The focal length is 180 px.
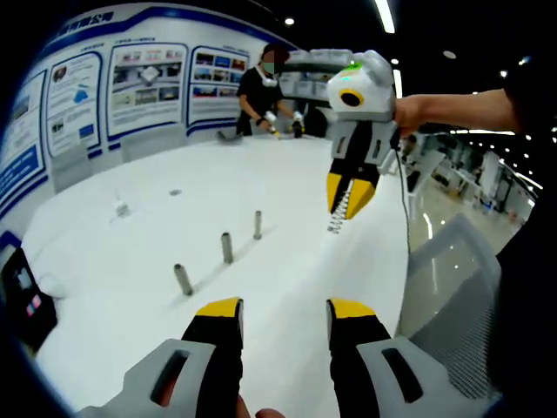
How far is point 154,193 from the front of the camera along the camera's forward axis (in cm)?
44.5

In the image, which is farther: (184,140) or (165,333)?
(184,140)

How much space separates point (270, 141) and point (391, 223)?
1.015 m

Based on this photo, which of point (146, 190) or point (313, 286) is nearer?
point (313, 286)

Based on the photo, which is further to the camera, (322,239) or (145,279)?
(322,239)

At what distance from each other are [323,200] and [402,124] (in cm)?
34.1

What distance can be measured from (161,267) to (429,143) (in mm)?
6429

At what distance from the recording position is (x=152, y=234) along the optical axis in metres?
0.308

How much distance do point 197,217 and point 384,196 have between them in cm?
62.5

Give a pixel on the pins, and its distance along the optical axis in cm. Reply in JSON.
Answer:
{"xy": [227, 248], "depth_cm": 26.8}

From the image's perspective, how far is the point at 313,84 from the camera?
2.103 meters

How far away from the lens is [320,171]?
29.39 inches

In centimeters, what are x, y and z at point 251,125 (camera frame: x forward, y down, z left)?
(139.2, -72.1, 24.4)

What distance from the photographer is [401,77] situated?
3.193m

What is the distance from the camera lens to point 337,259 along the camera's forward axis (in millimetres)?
319

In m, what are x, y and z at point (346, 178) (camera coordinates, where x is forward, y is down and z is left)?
(0.206, -0.041, -0.077)

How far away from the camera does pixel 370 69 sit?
13.1 centimetres

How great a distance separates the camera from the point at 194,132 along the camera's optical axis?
6.536 feet
